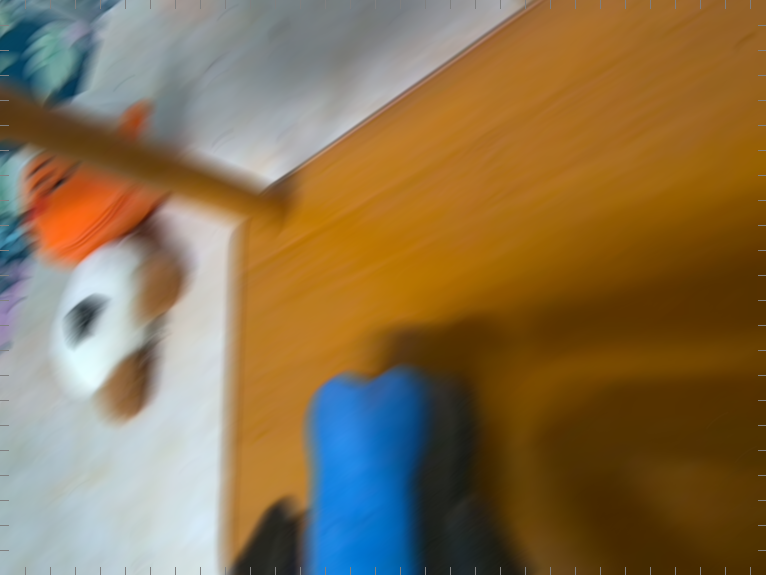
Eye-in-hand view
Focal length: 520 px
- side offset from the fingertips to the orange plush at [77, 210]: Left: 156mm
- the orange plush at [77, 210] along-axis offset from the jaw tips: 196mm
